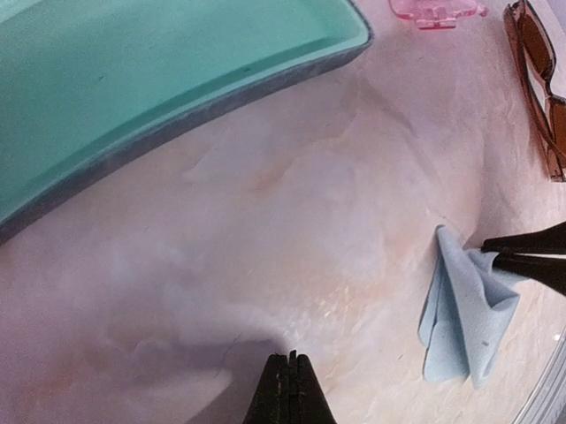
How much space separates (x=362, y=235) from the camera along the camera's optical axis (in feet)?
0.365

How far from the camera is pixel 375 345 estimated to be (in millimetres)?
111

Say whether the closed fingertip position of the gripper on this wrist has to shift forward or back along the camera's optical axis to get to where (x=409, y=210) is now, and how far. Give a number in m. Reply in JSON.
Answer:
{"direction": "forward", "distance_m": 0.026}

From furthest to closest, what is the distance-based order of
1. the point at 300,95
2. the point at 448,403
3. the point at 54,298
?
the point at 448,403
the point at 300,95
the point at 54,298

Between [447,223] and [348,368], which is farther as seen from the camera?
[447,223]

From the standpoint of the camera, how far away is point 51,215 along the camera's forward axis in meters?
0.074

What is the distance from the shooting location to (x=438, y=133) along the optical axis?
13.1cm

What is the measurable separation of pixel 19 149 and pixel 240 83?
69mm

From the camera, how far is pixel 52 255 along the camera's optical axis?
7.4 cm

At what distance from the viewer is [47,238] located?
7.4 cm

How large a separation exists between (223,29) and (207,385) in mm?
118

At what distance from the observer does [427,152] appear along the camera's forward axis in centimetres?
12.7

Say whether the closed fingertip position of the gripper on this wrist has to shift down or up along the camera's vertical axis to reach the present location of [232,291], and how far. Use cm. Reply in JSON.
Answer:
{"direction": "up", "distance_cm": 2.6}

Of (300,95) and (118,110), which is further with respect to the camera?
(300,95)

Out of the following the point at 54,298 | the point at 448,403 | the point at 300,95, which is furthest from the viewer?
the point at 448,403

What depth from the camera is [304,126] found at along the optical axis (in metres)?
0.105

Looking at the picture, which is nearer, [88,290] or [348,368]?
[88,290]

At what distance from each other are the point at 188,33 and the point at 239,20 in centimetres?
1.9

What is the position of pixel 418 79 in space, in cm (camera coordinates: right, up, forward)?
(6.4, 6.3, 12.9)

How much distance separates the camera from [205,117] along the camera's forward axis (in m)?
0.089

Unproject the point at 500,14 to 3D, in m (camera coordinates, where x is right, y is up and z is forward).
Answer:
(0.184, 0.168, 0.183)

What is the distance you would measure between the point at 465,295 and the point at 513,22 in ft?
0.707

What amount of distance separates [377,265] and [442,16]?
0.125m

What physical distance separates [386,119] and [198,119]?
7.5cm

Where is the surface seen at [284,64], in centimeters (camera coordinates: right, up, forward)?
(0.0, 4.5, 8.8)

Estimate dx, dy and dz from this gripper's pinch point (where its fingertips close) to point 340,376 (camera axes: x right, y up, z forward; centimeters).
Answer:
(2.0, -1.1, 1.0)

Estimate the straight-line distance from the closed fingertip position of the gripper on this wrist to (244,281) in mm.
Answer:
32
